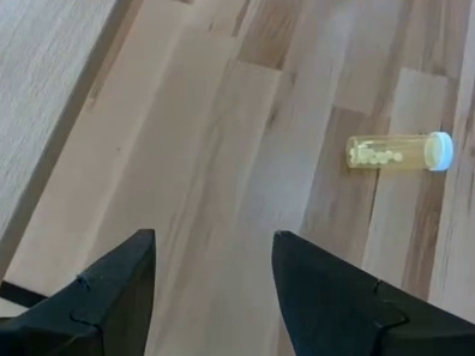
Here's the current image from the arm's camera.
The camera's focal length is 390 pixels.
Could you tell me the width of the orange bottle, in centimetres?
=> 2.5 centimetres
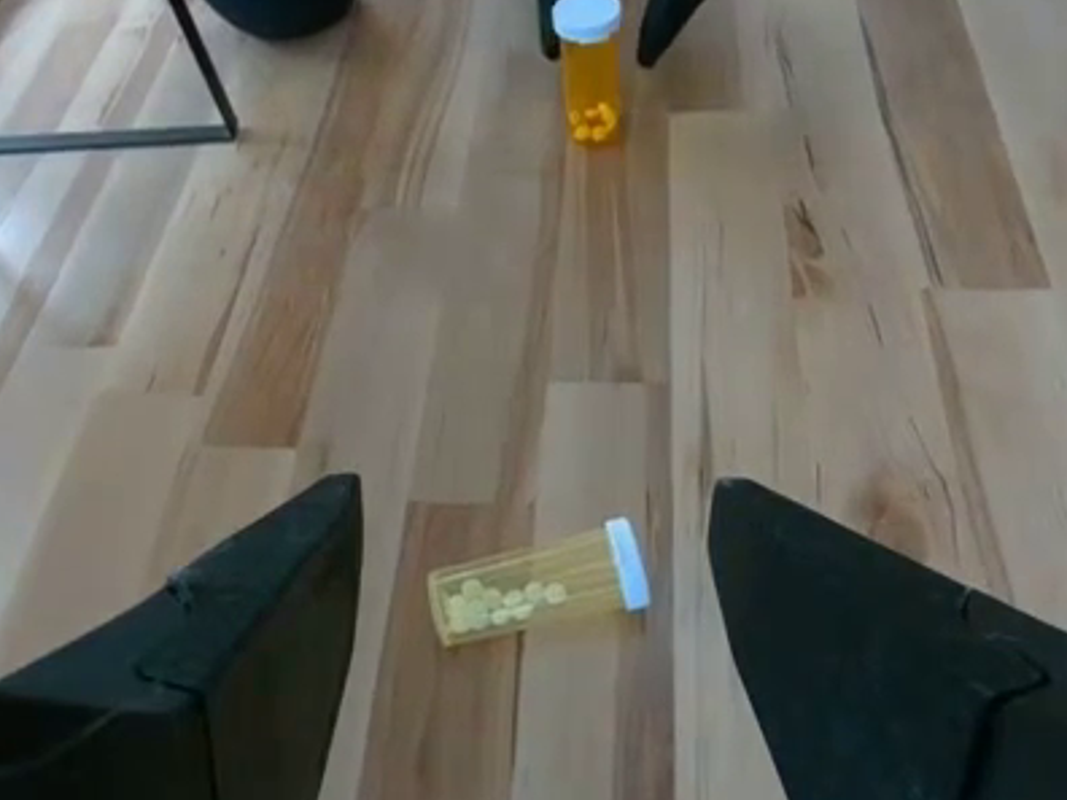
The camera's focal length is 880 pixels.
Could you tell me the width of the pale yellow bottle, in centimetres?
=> 2.5 centimetres
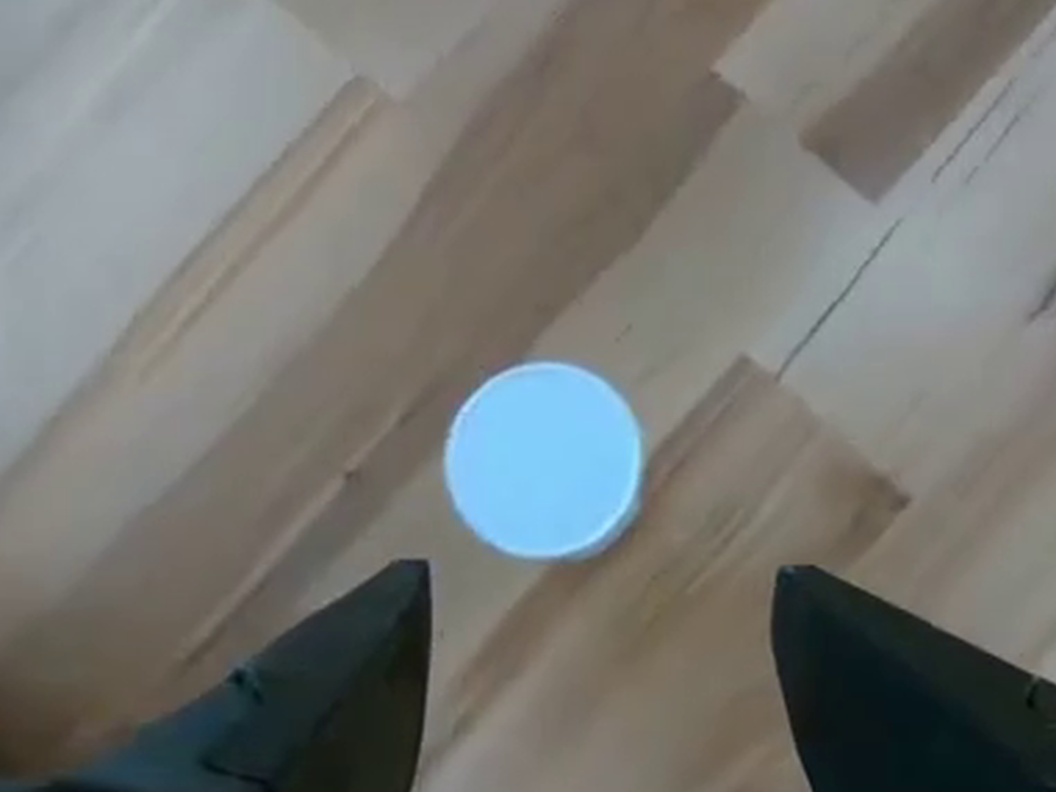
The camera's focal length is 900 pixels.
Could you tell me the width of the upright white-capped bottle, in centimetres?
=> 2.7 centimetres
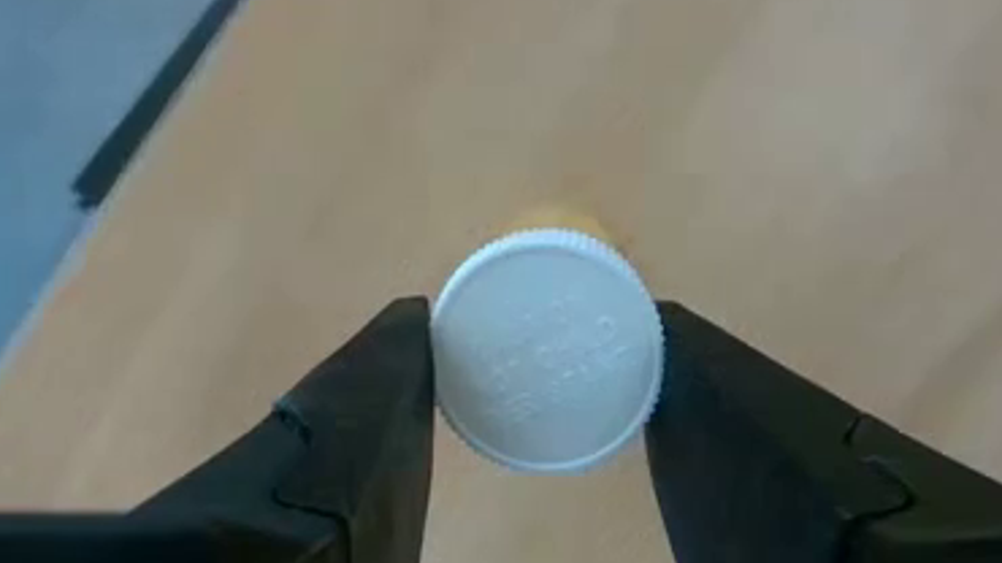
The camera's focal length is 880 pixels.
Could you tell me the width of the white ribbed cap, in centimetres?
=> 2.6 centimetres
